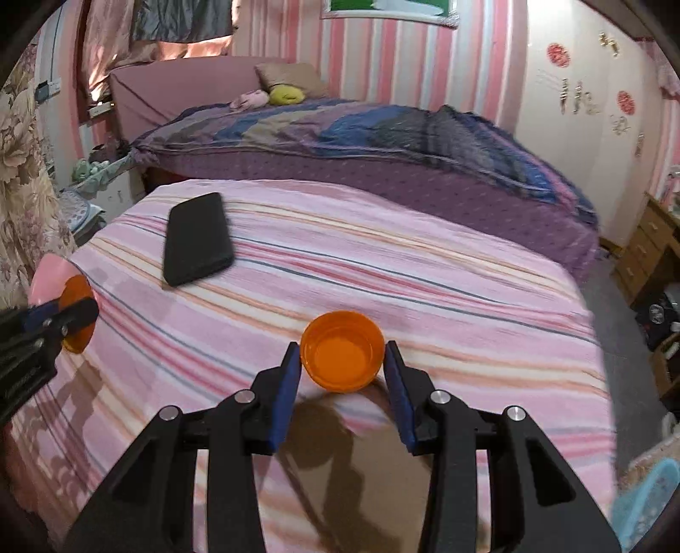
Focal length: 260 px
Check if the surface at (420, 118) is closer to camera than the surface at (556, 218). no
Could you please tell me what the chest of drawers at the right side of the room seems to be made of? Wood, it seems
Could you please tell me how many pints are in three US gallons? 24 US pints
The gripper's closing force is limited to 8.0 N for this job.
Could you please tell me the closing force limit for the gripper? The gripper's closing force is limited to 8.0 N.
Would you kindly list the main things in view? There are black and blue gripper fingers, a round orange object, a dark rounded rectangular object, a brown flat item, striped bedding, another bed with pillows, a wardrobe, curtains and a chest of drawers.
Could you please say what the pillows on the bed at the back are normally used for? Resting one's head
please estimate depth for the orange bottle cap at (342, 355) 11.9 cm
